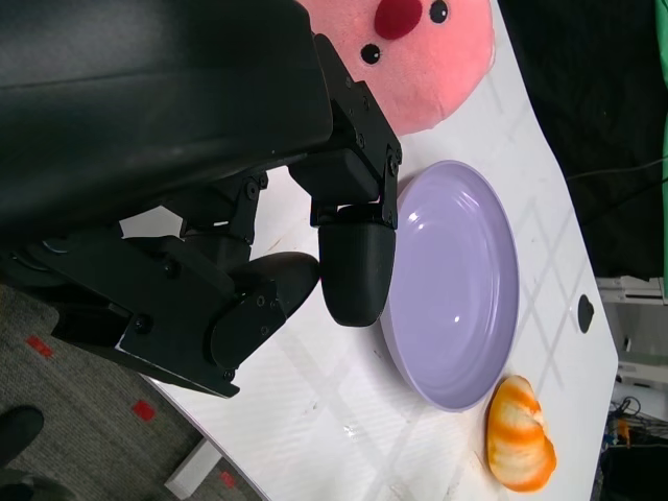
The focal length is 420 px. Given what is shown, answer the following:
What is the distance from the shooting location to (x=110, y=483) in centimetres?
81.0

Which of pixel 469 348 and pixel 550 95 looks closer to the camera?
pixel 469 348

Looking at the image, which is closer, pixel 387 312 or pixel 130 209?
pixel 130 209

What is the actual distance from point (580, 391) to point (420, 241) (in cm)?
44.3

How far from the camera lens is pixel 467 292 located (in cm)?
38.0

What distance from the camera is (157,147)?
0.061 metres

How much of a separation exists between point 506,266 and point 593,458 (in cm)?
43.8

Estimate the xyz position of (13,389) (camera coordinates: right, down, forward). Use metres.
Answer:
(-0.569, 0.243, 0.713)

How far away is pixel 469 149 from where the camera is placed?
0.400m

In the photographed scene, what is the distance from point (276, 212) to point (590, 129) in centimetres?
76.8

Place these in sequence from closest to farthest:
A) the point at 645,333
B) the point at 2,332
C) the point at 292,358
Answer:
1. the point at 292,358
2. the point at 2,332
3. the point at 645,333

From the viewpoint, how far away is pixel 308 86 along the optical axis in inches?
3.34

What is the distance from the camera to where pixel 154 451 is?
87.0 cm

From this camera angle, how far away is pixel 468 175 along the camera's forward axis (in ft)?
1.160

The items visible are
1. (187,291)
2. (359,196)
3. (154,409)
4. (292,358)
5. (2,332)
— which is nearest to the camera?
(187,291)

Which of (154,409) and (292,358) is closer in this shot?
(292,358)

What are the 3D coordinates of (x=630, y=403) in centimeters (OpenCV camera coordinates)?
(166.7, 87.7, 234.6)

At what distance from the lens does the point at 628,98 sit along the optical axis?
70.8 centimetres

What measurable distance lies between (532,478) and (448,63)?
0.360 meters

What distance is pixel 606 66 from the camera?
0.697 meters

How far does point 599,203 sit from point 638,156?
12.4cm

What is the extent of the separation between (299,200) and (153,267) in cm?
16.8

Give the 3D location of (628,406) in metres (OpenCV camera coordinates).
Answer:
(1.653, 0.894, 2.343)
